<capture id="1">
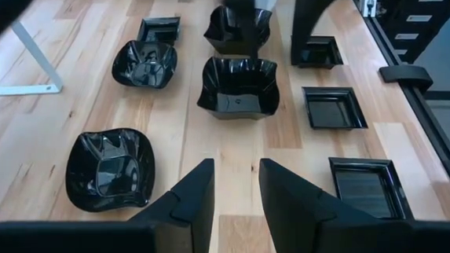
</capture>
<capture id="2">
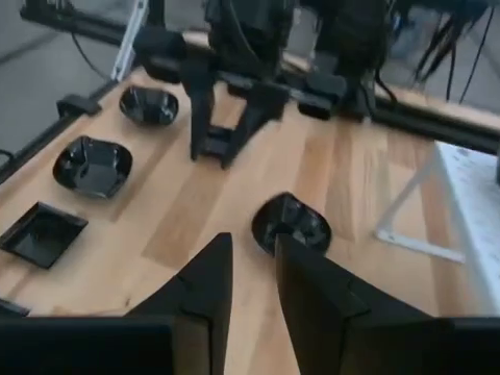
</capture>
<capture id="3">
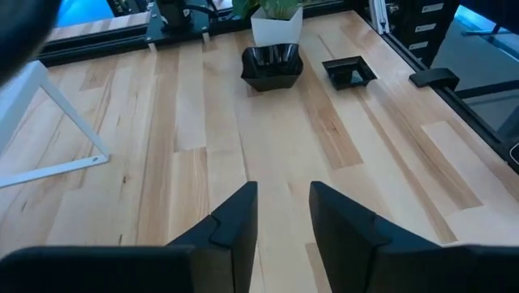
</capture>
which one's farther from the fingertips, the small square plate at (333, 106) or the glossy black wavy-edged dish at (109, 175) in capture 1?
small square plate
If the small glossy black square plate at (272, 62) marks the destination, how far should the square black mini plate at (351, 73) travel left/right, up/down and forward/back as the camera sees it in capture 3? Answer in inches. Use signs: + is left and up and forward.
[4.6, 1.0, 1.0]
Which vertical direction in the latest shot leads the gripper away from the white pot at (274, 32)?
down
